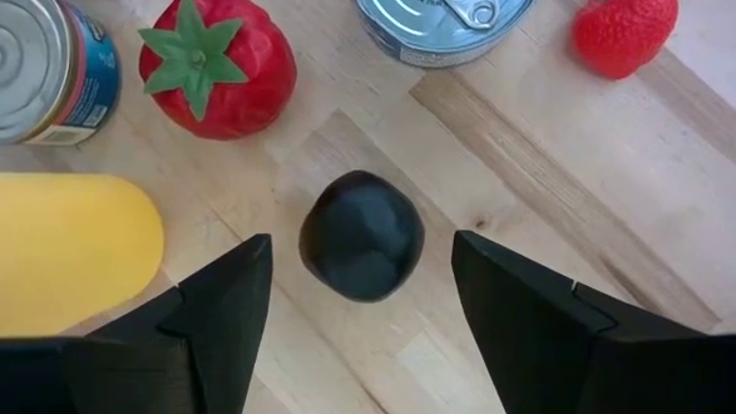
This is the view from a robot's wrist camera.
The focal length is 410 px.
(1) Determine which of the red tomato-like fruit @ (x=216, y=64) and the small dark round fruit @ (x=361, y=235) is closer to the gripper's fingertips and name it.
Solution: small dark round fruit
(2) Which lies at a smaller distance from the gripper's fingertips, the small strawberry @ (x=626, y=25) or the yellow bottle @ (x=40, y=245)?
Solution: yellow bottle
